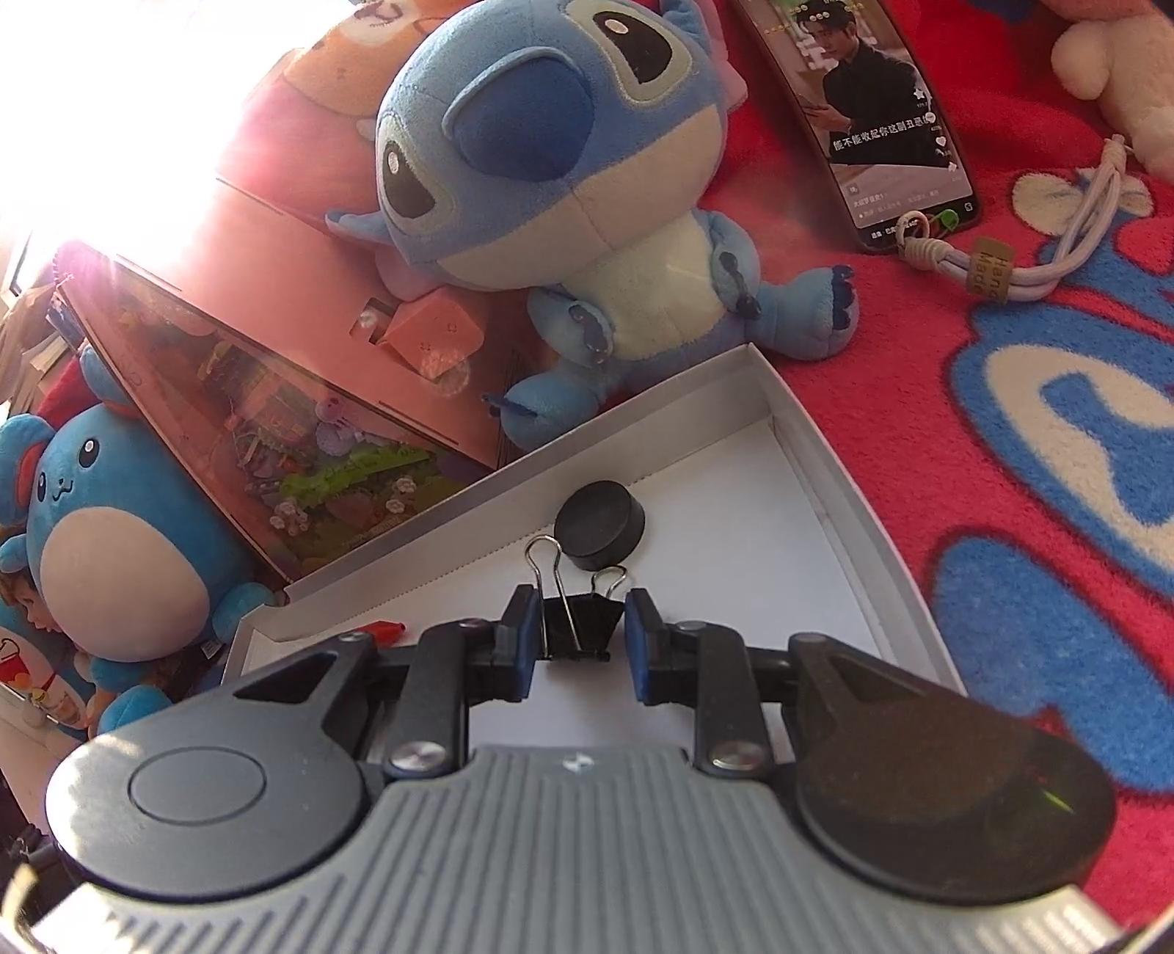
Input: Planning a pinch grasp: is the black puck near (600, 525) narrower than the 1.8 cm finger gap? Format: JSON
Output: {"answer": false}
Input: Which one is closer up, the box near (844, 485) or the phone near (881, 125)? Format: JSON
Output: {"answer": "box"}
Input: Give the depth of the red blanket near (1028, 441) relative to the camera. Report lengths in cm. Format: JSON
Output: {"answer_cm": 12.5}
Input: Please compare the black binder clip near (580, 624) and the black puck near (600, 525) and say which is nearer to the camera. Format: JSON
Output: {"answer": "black binder clip"}
